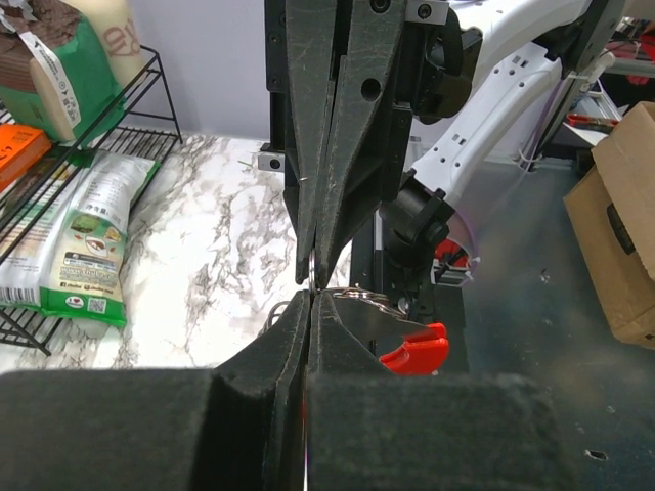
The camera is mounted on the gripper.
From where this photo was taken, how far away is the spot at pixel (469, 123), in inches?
18.4in
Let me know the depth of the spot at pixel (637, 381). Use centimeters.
51.5cm
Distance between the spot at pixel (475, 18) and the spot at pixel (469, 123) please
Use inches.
6.3in
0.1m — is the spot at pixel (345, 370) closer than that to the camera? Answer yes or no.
yes
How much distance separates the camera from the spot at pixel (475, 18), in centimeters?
31.8cm
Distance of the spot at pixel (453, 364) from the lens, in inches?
20.0in
